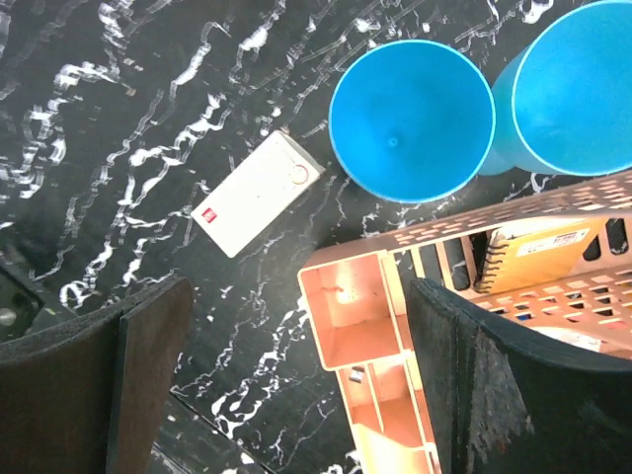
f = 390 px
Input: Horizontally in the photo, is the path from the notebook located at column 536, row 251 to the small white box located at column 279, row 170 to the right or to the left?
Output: Left.
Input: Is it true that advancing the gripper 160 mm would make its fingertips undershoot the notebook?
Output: No.
